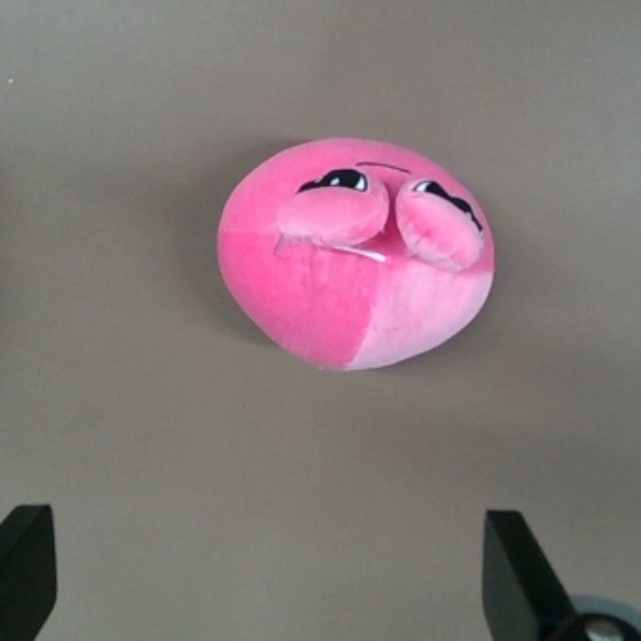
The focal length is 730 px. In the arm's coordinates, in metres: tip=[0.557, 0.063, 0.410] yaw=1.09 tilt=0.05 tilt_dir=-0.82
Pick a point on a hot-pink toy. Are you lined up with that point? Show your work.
Hot-pink toy: at (355, 249)
Where the gripper would land: (310, 287)
Offset right in the picture ≈ 0.026 m
Offset up in the picture ≈ 0.024 m
Picture right, in the arm's axes = (cos(yaw), sin(yaw)) = (cos(1.09), sin(1.09)) = (0.462, 0.887)
Picture up, in the arm's axes = (-sin(yaw), cos(yaw)) = (-0.887, 0.462)
Move = offset right × picture right + offset up × picture up = 0.026 × (0.462, 0.887) + 0.024 × (-0.887, 0.462) = (-0.009, 0.034) m
Goal = tip + move = (0.557, 0.063) + (-0.009, 0.034) = (0.548, 0.097) m
Length of the move = √((-0.009)² + 0.034²) = 0.035 m
Lined up (within 0.02 m)? 0.035 ≥ 0.02, so no
